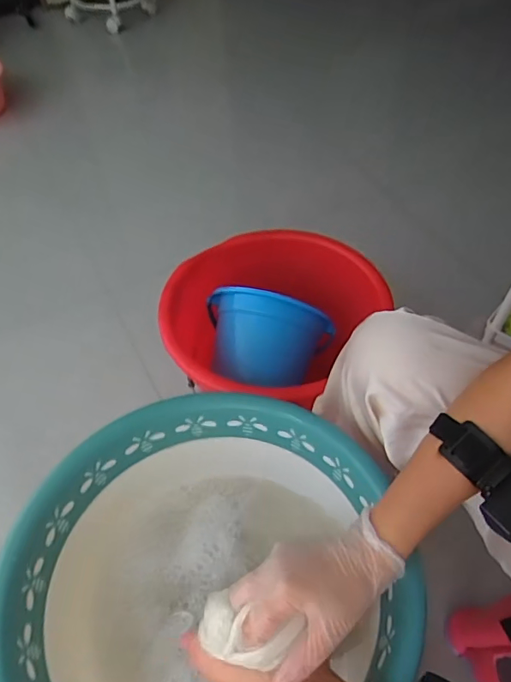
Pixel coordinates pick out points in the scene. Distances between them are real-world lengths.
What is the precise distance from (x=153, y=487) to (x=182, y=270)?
0.352 metres

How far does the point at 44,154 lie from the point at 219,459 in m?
1.561

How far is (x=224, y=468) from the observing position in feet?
1.985

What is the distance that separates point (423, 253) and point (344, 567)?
4.664ft

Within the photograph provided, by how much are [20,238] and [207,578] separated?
1766 millimetres

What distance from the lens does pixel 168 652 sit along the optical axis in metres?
0.478

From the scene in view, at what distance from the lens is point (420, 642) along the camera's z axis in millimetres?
392

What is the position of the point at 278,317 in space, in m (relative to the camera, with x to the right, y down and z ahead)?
(0.036, -0.031, 0.758)

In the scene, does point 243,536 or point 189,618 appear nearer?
point 189,618

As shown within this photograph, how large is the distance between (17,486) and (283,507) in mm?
1918

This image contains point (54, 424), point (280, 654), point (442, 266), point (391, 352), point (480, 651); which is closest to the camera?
point (280, 654)

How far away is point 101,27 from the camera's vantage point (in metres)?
2.144

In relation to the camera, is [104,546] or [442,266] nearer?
[104,546]

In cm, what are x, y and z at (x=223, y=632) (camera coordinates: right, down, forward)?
(-2.5, 23.0, 37.4)

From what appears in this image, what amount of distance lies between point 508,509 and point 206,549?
0.322m

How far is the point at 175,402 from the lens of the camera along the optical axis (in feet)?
1.751

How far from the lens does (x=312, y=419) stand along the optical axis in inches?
20.54

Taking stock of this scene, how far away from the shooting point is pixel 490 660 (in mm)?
596

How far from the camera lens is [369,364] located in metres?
0.478

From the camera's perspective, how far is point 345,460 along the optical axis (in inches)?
19.61

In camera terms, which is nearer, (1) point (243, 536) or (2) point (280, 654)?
(2) point (280, 654)

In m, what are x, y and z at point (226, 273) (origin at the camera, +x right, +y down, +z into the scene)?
(-0.045, -0.108, 0.850)

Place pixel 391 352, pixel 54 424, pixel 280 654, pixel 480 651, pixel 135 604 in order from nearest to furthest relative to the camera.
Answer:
pixel 280 654, pixel 391 352, pixel 135 604, pixel 480 651, pixel 54 424
